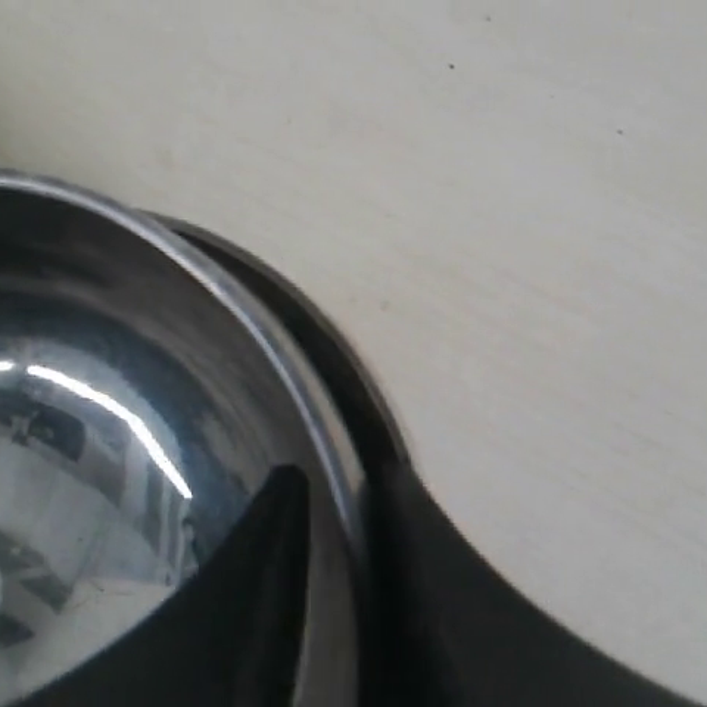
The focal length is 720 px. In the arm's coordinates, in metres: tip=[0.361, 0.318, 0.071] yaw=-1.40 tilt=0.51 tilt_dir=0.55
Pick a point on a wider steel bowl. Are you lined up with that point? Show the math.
Wider steel bowl: at (43, 442)
Where the gripper would land: (397, 474)
Error right in the image ≈ -0.063 m
Error up in the image ≈ 0.010 m
Image right, in the arm's axes = (cos(yaw), sin(yaw)) = (cos(-1.40), sin(-1.40)) = (0.170, -0.985)
Image up, in the arm's axes = (-sin(yaw), cos(yaw)) = (0.985, 0.170)
Move = error right * image right + error up * image up = -0.063 * (0.170, -0.985) + 0.010 * (0.985, 0.170) = (-0.001, 0.064) m
Target = tip + move = (0.361, 0.318) + (-0.001, 0.064) = (0.360, 0.382) m
Distance to move = sqrt((-0.001)^2 + 0.064^2) = 0.064 m
Lined up (within 0.02 m)? 0.064 >= 0.02, so no
